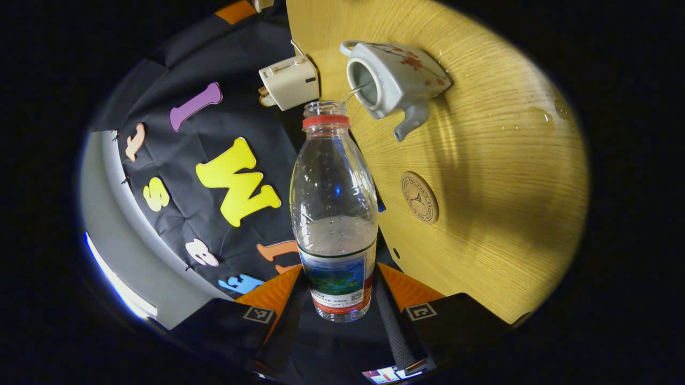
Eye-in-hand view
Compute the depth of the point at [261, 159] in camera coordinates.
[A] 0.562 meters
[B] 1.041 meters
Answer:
[A]
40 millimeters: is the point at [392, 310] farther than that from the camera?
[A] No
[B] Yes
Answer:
[B]
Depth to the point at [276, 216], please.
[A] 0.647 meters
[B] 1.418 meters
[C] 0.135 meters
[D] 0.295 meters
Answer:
[A]
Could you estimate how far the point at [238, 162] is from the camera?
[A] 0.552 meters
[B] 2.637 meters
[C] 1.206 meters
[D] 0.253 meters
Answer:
[A]
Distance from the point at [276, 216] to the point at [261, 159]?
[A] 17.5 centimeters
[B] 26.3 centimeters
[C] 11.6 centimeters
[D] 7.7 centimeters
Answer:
[B]
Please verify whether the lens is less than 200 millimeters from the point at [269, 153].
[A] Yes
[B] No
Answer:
[B]
